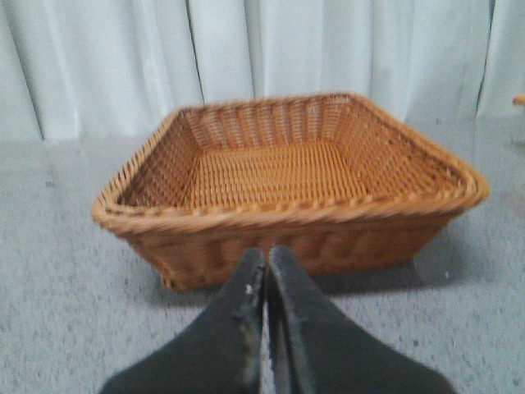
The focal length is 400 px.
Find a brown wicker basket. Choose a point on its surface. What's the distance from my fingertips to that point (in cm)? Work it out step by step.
Where the fingertips would meet: at (261, 295), depth ≈ 11.6 cm
Brown wicker basket: at (317, 174), depth ≈ 42.2 cm
Forward = object depth − fingertip depth = 42.2 − 11.6 = 30.6 cm
Right of the fingertips ≈ 5.8 cm
Down from the fingertips ≈ -4.0 cm
Distance = √(forward² + right² + down²) = √(30.6² + 5.8² + (-4.0)²) = 31.4 cm
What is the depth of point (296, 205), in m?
0.230
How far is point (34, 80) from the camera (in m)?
0.656
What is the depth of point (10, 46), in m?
0.622
